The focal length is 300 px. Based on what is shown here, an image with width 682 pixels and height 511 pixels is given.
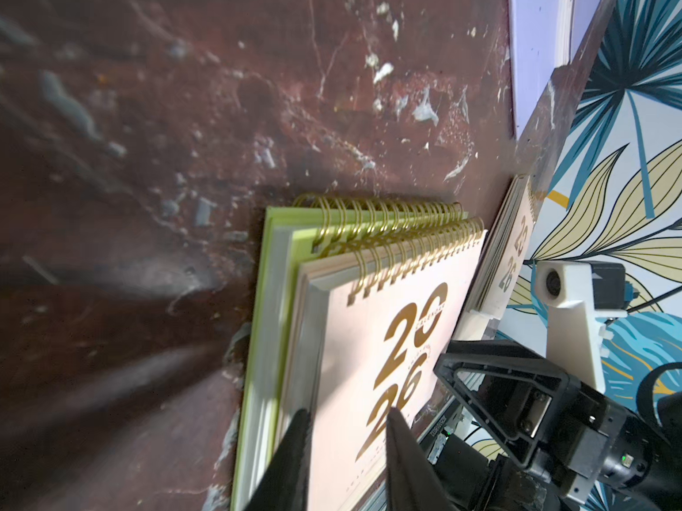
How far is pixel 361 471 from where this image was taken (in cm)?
15.9

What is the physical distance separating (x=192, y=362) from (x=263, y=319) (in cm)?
2.4

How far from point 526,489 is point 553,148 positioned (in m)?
0.400

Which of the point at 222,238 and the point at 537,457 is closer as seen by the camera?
the point at 222,238

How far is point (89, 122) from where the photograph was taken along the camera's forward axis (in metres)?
0.058

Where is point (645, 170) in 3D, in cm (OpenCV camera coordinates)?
(48.2, -12.6, 45.5)

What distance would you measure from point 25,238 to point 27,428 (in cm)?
4.1

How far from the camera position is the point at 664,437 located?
0.206 meters

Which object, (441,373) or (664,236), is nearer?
(441,373)

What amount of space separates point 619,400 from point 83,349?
72.6 cm

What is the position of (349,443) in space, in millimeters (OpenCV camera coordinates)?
(4, 76, 129)

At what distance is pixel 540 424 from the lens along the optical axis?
0.193 metres

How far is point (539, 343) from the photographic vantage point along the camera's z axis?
580 millimetres

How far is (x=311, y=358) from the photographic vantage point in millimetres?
90

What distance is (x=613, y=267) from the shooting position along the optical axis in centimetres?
20.6

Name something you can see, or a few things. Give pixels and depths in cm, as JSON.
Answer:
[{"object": "lime green calendar", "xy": [255, 355], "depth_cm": 10.3}]

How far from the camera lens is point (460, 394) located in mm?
215

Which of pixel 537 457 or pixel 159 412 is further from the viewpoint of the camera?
pixel 537 457
